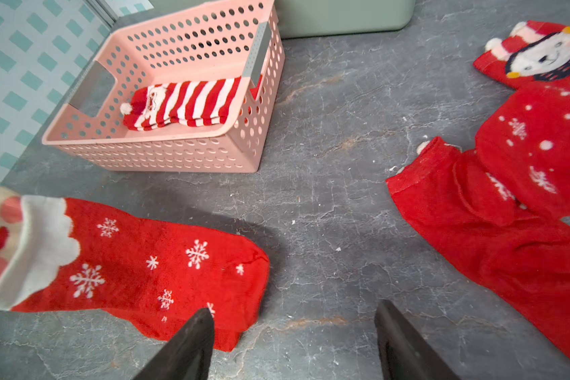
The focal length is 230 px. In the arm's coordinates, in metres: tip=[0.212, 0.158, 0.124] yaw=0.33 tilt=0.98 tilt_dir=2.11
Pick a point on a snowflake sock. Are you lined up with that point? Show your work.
Snowflake sock: pixel (148, 270)
Spot straight below the gripper: (331, 324)
Error right in the image ≈ -0.170 m
Error up in the image ≈ 0.043 m
Image right, in the arm's axes = (cos(yaw), sin(yaw)) = (cos(0.33), sin(0.33)) = (0.946, 0.324)
Image up, in the arm's axes = (-sin(yaw), cos(yaw)) = (-0.324, 0.946)
Move = error right × image right + error up × image up = -0.170 × (0.946, 0.324) + 0.043 × (-0.324, 0.946) = (-0.175, -0.014) m
New position = tip + move = (0.212, 0.158) + (-0.175, -0.014) = (0.037, 0.144) m
Length of the move = √((-0.175)² + (-0.014)²) = 0.176 m
Lined up (within 0.02 m)? 0.176 ≥ 0.02, so no
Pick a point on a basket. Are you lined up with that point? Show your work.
Basket: pixel (213, 41)
Spot straight below the gripper: (331, 324)
Error right in the image ≈ -0.149 m
Error up in the image ≈ 0.367 m
Image right, in the arm's axes = (cos(yaw), sin(yaw)) = (cos(0.33), sin(0.33)) = (0.946, 0.324)
Image up, in the arm's axes = (-sin(yaw), cos(yaw)) = (-0.324, 0.946)
Move = error right × image right + error up × image up = -0.149 × (0.946, 0.324) + 0.367 × (-0.324, 0.946) = (-0.260, 0.299) m
New position = tip + move = (0.212, 0.158) + (-0.260, 0.299) = (-0.048, 0.457) m
Length of the move = √((-0.260)² + 0.299²) = 0.396 m
Lined up (within 0.02 m)? 0.396 ≥ 0.02, so no
